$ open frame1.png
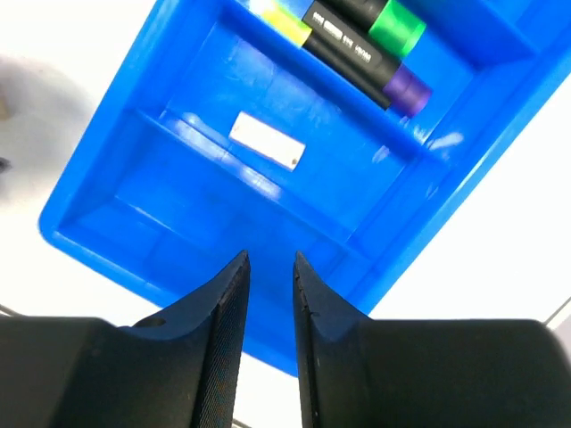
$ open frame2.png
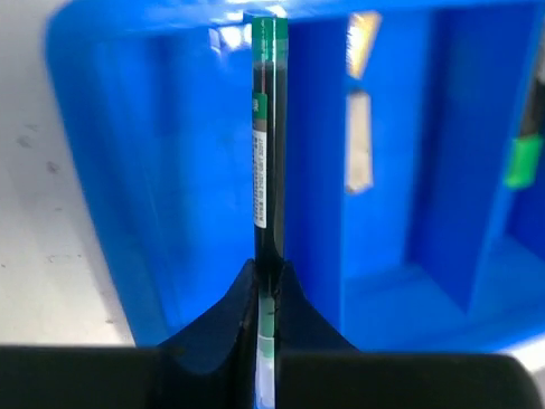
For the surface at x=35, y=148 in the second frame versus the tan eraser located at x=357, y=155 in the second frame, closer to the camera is the surface at x=35, y=148 in the second frame.
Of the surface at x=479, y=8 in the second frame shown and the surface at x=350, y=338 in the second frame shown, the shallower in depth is the surface at x=479, y=8 in the second frame shown.
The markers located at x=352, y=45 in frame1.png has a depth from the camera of 23.6 centimeters.
